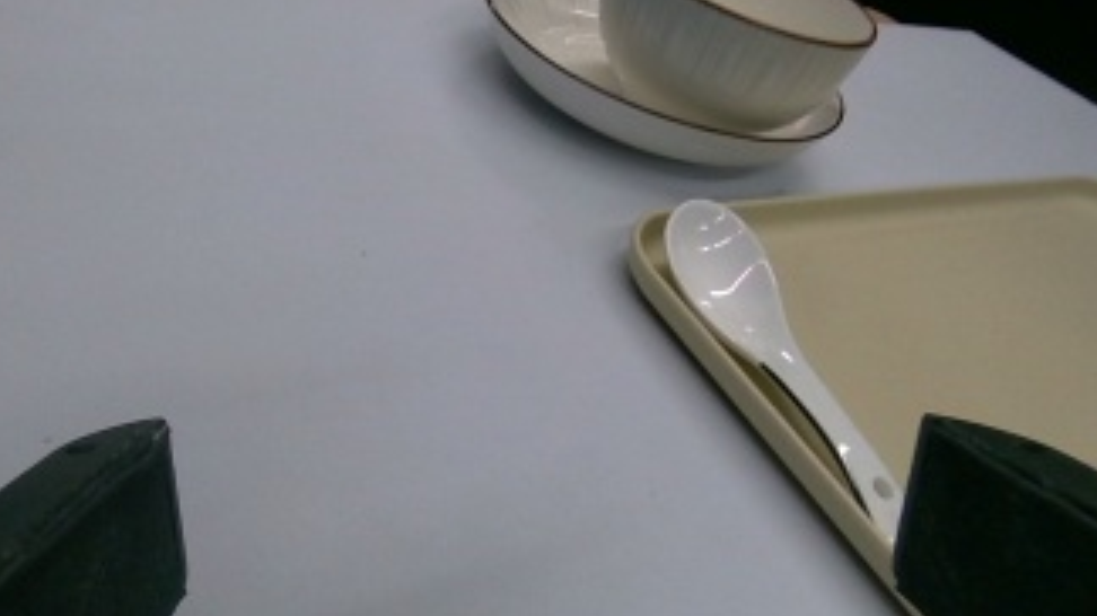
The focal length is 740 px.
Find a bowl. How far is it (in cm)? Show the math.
Pixel: (736, 55)
Edge pixels: (611, 62), (858, 62)
Size in pixels = 858 - 611 = 247 px
Real size ≈ 9.6 cm
Distance from the camera = focal length × real size / size in pixels = 740 × 9.6 / 247 = 28.8 cm
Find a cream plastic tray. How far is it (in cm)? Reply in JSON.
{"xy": [980, 296], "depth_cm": 31.6}
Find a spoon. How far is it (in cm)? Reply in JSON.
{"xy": [722, 269], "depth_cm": 24.8}
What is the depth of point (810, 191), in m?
0.353
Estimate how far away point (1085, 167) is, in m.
0.486
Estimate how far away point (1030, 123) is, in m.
0.533
